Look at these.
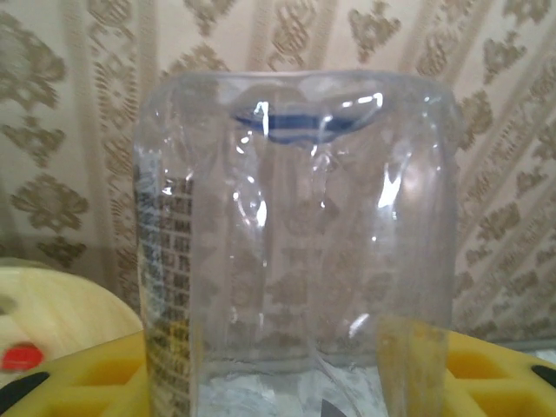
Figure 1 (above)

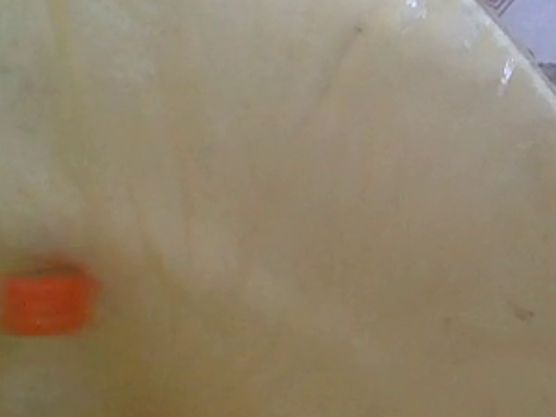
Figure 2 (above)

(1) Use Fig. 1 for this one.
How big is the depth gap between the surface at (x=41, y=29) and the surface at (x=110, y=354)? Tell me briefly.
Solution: I'd say 18.1 cm.
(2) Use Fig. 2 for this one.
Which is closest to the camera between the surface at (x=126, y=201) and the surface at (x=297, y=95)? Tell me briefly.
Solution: I'd say the surface at (x=297, y=95).
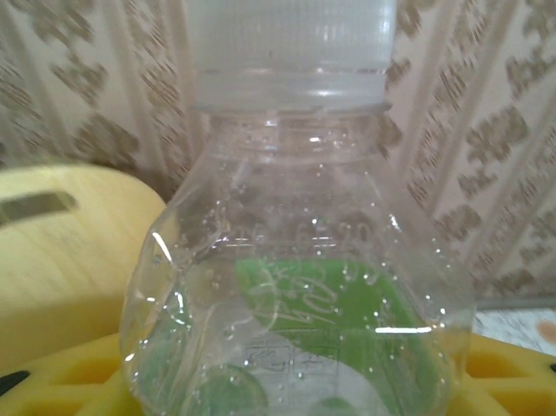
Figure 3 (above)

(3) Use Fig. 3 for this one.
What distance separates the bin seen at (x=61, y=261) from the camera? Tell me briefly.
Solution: 37.3 cm or so.
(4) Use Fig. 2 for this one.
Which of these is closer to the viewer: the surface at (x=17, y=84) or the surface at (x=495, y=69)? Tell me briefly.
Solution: The surface at (x=495, y=69) is nearer.
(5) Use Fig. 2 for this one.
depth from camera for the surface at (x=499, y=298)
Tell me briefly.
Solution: I'd estimate 15.4 cm.
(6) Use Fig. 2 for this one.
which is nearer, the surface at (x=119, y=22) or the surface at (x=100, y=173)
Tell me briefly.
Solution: The surface at (x=119, y=22) is nearer the lens.
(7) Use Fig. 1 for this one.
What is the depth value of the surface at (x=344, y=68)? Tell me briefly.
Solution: The camera is 31.1 cm from the surface at (x=344, y=68).
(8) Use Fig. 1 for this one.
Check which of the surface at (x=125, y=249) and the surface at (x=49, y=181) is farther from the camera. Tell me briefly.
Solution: The surface at (x=125, y=249) sits farther back.
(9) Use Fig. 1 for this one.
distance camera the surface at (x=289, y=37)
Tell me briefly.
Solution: 28.8 cm from the camera.
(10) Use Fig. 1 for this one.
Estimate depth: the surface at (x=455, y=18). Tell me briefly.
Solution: Around 30.3 cm.
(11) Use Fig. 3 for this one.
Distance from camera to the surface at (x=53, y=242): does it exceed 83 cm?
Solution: nope
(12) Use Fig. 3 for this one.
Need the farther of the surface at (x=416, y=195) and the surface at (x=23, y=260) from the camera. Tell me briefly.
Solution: The surface at (x=416, y=195), by depth.
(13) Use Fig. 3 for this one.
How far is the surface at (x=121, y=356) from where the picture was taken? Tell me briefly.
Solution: 7.0 cm from the camera.
